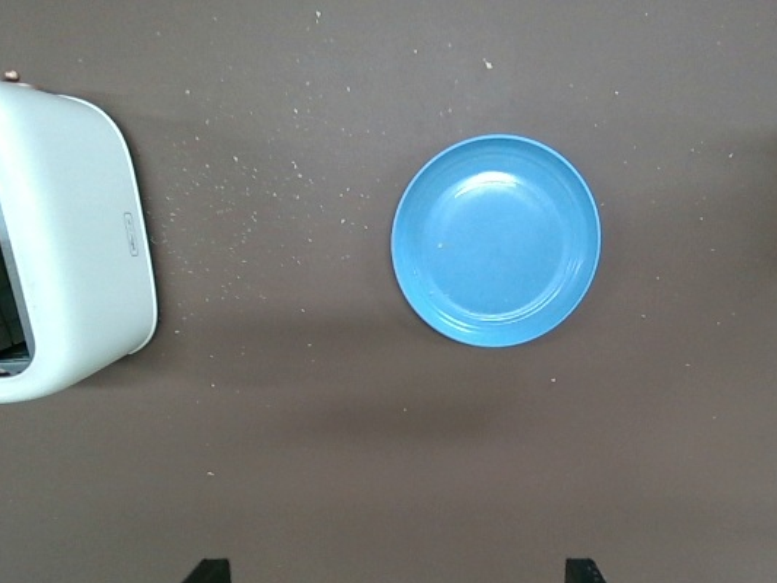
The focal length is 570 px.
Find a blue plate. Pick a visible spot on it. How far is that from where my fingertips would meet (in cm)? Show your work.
Where the fingertips would meet: at (401, 569), depth ≈ 16.4 cm
Blue plate: at (497, 222), depth ≈ 54.3 cm
Ahead = object depth − fingertip depth = 54.3 − 16.4 = 37.9 cm
Right of the fingertips ≈ 6.9 cm
Down from the fingertips ≈ -19.1 cm
Straight-line distance = √(ahead² + right² + down²) = √(37.9² + 6.9² + (-19.1)²) = 43.0 cm
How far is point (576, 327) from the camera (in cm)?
58.5
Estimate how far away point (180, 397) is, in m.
0.580
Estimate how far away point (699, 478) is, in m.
0.647
